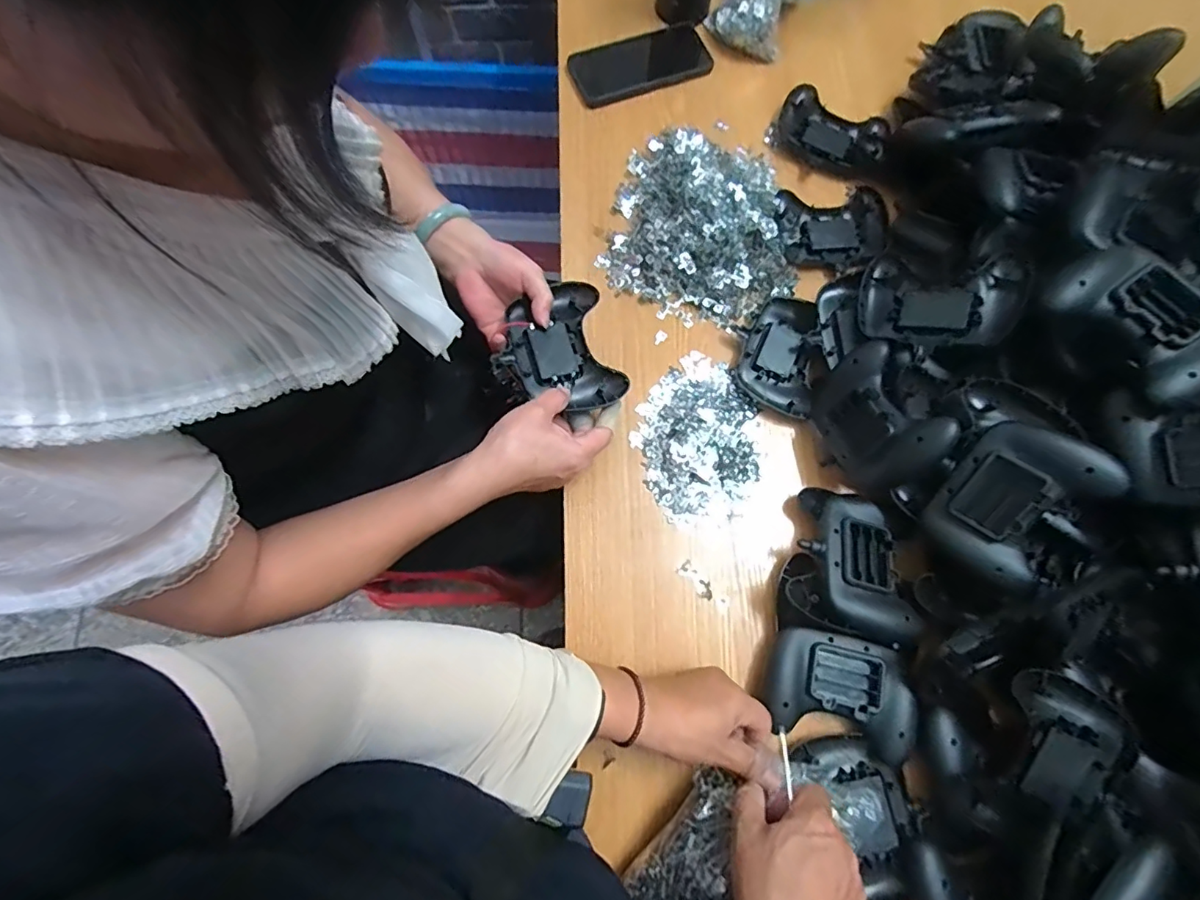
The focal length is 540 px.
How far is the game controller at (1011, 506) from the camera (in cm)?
41.8
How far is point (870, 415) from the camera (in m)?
0.455
